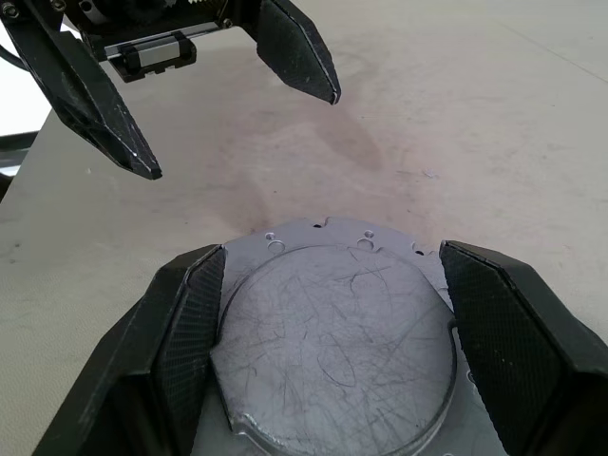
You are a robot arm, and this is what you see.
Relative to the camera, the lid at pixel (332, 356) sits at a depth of 7.9 centimeters.
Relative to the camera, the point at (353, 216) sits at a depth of 17.4 centimeters.
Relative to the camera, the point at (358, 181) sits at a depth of 19.0 centimeters.
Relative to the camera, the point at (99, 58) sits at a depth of 15.2 centimeters.
